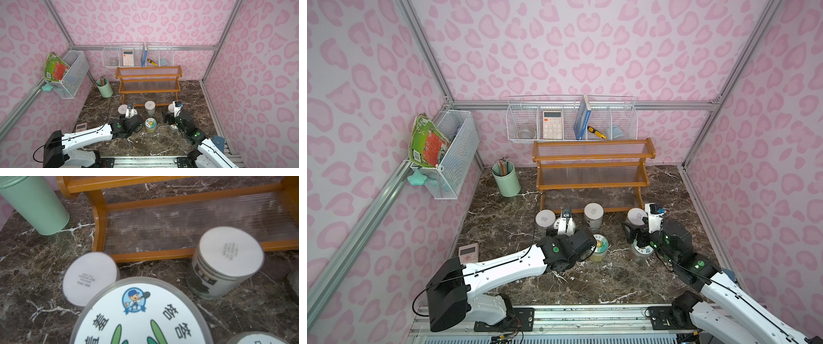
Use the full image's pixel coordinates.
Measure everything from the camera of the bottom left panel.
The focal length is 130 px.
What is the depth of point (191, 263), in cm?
22.9
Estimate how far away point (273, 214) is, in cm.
32.0
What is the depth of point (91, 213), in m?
0.409
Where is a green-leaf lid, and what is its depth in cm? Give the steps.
Location: (139, 332)
Endpoints: (72, 332), (210, 332)
Size in the image = 210 - 72 = 138 px
Physical size ≈ 7.8 cm
Depth = focal length × physical size / size in the image = 130 × 7.8 / 138 = 7.3 cm
